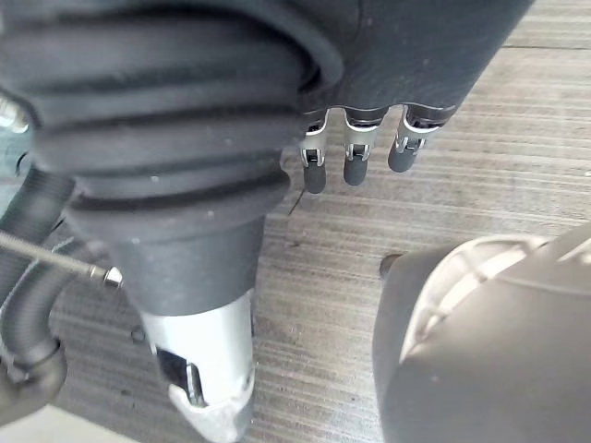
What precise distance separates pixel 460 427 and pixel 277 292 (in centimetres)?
53.2

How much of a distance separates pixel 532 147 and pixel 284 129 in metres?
0.73

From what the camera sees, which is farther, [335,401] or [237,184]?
[335,401]

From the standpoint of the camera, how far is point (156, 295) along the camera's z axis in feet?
0.22

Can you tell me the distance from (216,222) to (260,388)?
692 mm

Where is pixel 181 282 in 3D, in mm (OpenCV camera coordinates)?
(-26, 12, 68)

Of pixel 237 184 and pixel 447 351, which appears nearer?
pixel 237 184

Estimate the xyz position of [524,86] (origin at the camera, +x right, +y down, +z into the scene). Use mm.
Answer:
(500, -311, 584)

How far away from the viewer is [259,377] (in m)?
0.65

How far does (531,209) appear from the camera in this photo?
0.56 meters

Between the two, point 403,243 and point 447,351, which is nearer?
point 447,351

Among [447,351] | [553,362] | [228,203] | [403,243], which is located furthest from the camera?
[403,243]

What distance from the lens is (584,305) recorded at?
131 mm

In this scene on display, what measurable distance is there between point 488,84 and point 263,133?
75.3cm

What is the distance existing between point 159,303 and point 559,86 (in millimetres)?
848

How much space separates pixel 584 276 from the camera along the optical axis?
143 mm

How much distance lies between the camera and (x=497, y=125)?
1.927ft

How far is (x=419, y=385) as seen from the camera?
17.0 centimetres

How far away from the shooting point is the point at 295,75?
0.06 metres

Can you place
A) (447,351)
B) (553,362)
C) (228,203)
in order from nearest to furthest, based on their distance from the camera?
(228,203), (553,362), (447,351)

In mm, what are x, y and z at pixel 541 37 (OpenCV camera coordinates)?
(548, -423, 585)

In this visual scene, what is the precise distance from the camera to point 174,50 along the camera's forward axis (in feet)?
0.15

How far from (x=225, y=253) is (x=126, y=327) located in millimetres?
806
